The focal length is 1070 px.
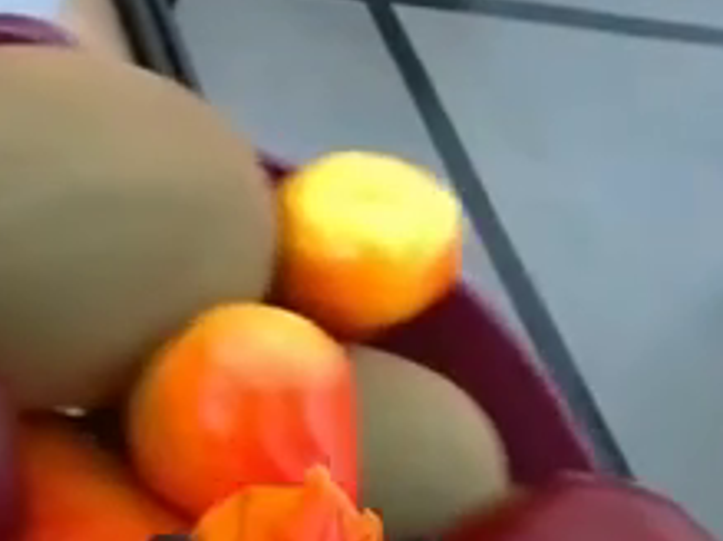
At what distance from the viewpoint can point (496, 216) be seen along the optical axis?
2.056 meters

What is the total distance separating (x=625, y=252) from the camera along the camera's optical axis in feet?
7.156

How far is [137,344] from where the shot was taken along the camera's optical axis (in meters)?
0.138

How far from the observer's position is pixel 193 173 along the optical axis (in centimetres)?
13.9

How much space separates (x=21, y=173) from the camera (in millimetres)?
125

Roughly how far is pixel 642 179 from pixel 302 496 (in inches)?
92.22

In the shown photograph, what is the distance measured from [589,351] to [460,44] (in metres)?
0.765

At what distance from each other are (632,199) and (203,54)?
3.028 ft

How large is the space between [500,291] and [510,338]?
5.712ft

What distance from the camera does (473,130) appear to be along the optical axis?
2.197 m

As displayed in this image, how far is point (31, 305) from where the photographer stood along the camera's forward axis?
12.5 centimetres

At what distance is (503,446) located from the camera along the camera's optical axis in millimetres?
190

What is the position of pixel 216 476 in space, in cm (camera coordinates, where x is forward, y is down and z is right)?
(13.3, 2.6, -1.9)

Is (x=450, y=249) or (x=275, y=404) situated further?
(x=450, y=249)

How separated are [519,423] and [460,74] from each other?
214.4cm

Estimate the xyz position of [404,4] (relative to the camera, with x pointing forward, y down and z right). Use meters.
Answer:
(2.352, -0.546, 0.074)

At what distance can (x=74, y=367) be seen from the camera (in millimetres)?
133

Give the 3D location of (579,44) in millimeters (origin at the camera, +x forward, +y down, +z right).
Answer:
(2600, -499, 471)

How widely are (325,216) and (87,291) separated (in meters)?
0.051
